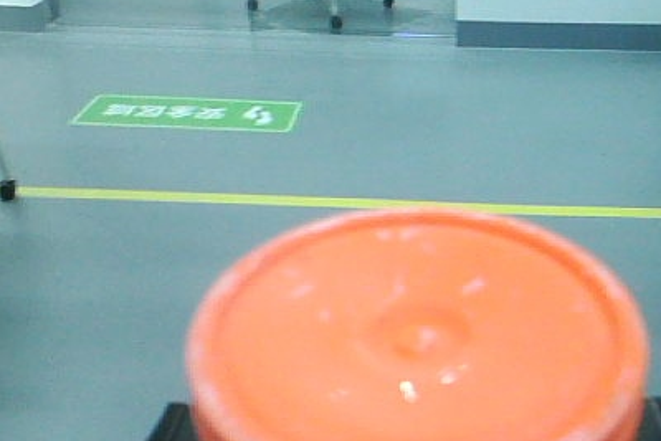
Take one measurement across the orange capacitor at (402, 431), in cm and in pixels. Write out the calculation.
Physical size ≈ 4.1 cm
Edges: (197, 431), (637, 431)
Size in pixels = 637 - 197 = 440 px
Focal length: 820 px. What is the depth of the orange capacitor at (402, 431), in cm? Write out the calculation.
Depth = focal length · physical size / size in pixels = 820 · 4.1 / 440 = 7.6 cm
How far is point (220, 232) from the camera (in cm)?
222.5
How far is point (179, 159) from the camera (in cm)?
264.7
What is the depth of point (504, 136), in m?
2.847
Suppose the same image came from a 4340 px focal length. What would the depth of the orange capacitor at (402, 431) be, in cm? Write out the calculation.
Depth = focal length · physical size / size in pixels = 4340 · 4.1 / 440 = 40.4 cm
